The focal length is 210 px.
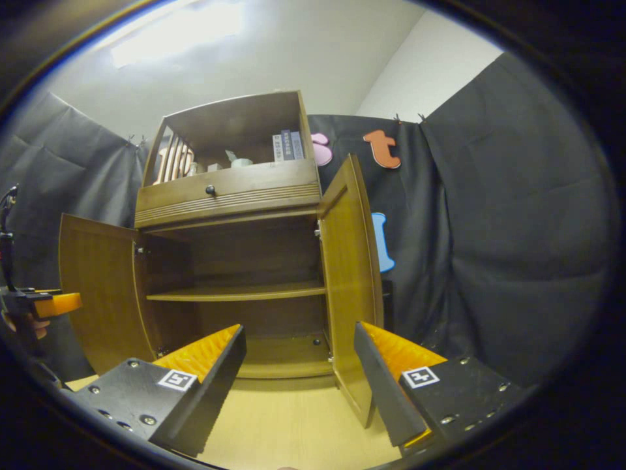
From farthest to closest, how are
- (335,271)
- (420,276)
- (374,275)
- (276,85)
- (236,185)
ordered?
1. (276,85)
2. (420,276)
3. (236,185)
4. (335,271)
5. (374,275)

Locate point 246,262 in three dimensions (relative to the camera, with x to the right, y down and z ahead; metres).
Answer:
(-0.280, 0.132, 0.835)

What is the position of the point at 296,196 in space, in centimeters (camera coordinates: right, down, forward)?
(-4.2, -11.3, 53.1)

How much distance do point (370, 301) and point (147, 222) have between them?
2.010 ft

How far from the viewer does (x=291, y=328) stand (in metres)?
0.806

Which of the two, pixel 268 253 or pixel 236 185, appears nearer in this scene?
pixel 236 185

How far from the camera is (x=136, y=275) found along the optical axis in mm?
420

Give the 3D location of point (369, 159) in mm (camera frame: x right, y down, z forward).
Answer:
(313, -466, 1043)

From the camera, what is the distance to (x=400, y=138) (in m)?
1.097

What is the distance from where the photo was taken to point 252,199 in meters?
0.521

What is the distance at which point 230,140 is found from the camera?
933 mm

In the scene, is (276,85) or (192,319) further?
(276,85)

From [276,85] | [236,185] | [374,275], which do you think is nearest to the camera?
[374,275]

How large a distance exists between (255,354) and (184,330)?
0.955 feet

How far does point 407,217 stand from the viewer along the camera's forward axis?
1000 millimetres

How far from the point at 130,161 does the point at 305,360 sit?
1.450 m

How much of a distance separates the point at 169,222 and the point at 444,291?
4.117 feet

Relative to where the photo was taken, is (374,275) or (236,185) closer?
(374,275)

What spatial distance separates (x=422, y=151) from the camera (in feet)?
3.525

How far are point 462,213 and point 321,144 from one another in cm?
85.7

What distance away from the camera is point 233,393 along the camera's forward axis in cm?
43.3

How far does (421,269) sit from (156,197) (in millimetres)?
1152

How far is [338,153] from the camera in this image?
1029 mm
